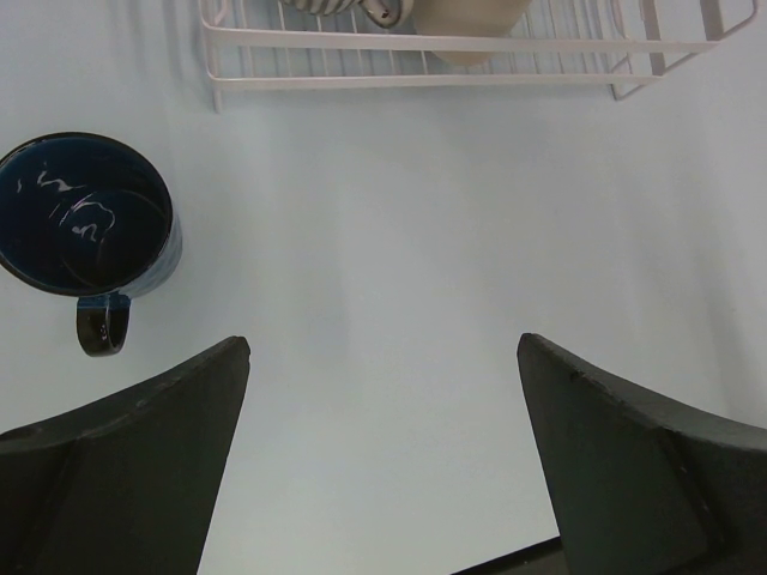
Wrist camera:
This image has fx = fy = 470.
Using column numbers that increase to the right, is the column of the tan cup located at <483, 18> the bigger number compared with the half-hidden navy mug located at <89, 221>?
Yes
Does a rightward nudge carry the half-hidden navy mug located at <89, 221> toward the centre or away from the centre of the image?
Toward the centre
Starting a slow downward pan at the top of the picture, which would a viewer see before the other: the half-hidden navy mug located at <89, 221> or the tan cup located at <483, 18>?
The tan cup
